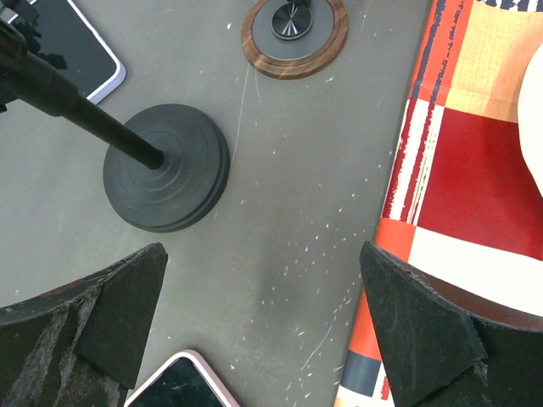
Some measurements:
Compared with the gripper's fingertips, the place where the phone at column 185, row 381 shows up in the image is lower.
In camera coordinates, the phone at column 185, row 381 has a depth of 24 cm.
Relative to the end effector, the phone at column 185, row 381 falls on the left.
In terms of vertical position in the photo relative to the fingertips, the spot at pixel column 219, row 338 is further down.
